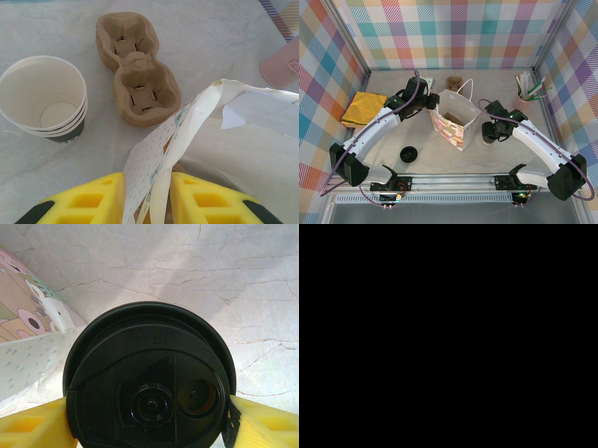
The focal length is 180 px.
Q1. Shift the hand to face the takeout coffee at (x=149, y=383): how much over and up or down in inches?
A1. Left 0.0 in / up 0.8 in

